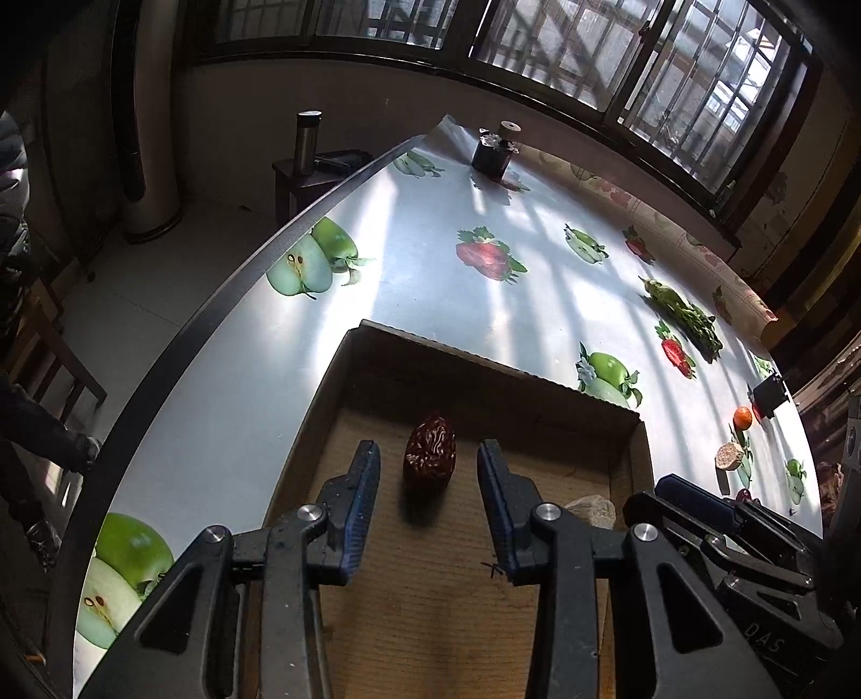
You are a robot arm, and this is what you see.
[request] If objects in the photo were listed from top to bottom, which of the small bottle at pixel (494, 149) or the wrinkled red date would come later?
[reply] the wrinkled red date
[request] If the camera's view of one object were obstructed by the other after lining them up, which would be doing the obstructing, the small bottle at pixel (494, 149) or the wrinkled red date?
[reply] the wrinkled red date
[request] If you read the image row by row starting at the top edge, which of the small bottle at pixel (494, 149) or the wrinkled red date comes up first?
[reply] the small bottle
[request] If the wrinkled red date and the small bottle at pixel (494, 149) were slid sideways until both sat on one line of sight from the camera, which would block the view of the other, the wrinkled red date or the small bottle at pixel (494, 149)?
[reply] the wrinkled red date
